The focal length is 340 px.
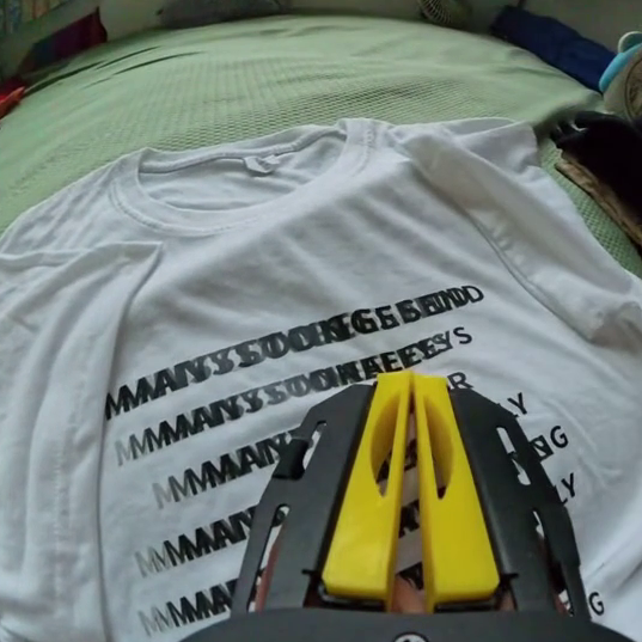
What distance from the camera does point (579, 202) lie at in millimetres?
292

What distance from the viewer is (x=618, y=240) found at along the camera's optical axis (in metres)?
0.266

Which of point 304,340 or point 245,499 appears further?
point 304,340

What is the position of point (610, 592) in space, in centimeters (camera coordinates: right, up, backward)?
(15.5, -14.9, -9.7)

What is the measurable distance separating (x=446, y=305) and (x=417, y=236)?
0.202ft

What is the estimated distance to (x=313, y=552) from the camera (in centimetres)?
6.1

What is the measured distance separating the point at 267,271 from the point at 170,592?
0.184 meters

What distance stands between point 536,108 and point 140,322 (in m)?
0.611

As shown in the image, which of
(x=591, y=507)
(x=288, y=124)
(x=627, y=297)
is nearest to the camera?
(x=591, y=507)

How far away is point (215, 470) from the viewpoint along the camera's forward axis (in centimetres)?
15.4

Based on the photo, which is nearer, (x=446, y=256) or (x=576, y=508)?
(x=576, y=508)

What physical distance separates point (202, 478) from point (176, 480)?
0.015 m

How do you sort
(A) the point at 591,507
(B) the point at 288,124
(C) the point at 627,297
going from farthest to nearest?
1. (B) the point at 288,124
2. (C) the point at 627,297
3. (A) the point at 591,507

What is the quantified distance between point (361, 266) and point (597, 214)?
289 mm

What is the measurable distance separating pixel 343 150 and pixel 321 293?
0.174 metres

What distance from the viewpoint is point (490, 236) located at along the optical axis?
0.244m

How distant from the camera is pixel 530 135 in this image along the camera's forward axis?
0.311 metres

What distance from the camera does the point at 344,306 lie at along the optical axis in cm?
20.5

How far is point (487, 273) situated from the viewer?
8.83 inches

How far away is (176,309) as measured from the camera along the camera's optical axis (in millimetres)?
201

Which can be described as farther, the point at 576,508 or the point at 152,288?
the point at 152,288

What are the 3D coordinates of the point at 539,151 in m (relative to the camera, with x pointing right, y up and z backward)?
(0.252, 0.230, -0.343)

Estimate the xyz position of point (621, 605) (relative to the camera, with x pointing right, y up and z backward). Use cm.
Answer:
(16.2, -15.8, -8.9)
